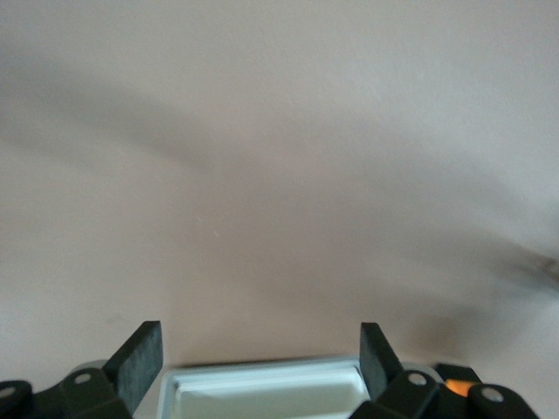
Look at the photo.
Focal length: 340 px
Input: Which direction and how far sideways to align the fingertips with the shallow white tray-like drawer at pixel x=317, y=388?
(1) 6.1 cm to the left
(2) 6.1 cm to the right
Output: 2
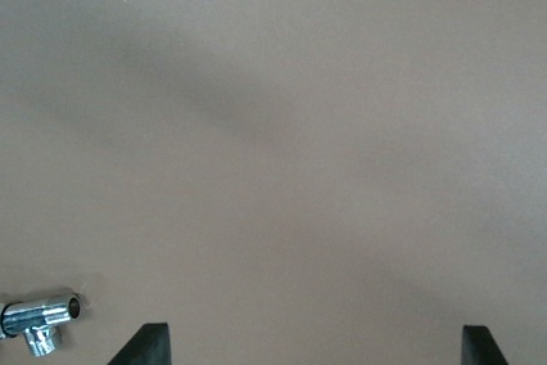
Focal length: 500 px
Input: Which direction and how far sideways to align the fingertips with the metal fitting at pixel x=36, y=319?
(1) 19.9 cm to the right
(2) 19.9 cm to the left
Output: 2
